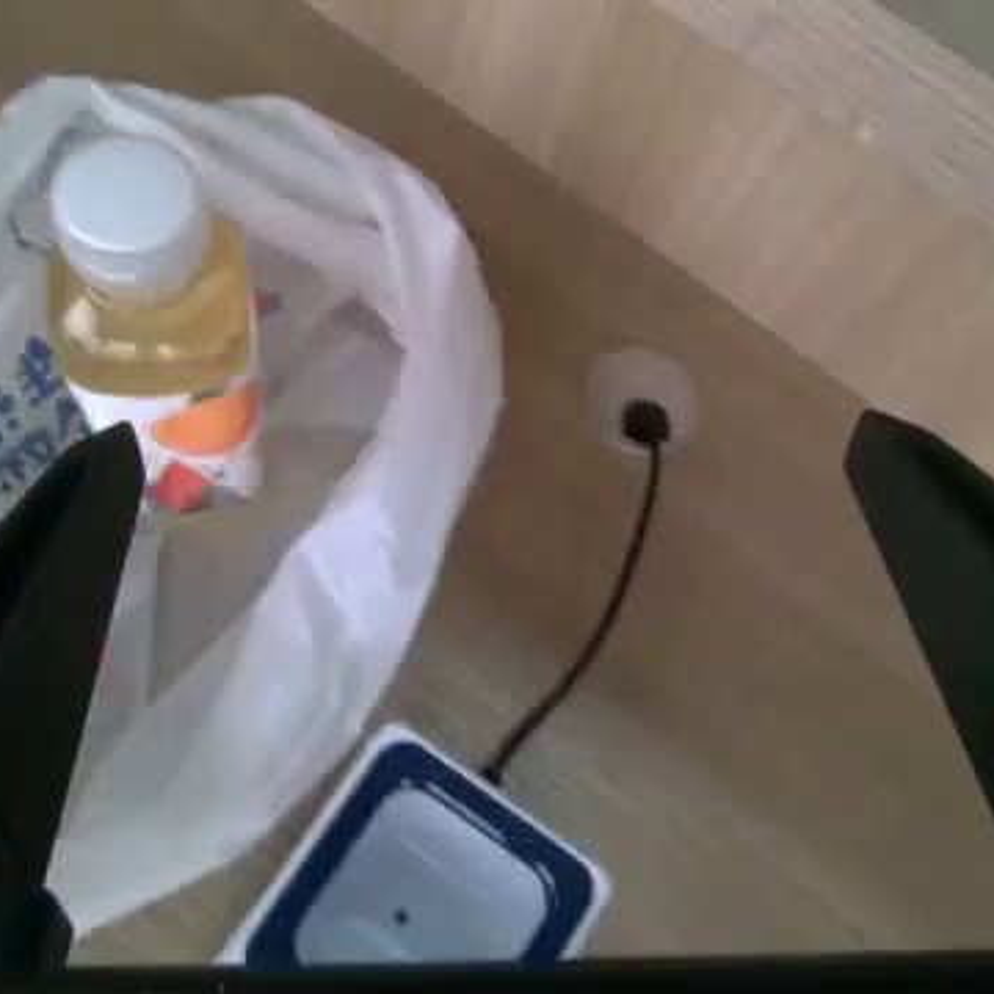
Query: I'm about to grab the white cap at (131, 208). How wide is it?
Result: Roughly 4.0cm.
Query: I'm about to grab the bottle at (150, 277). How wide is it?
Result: Roughly 5.9cm.
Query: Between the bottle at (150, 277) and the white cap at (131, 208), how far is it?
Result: The distance is about 1.8cm.
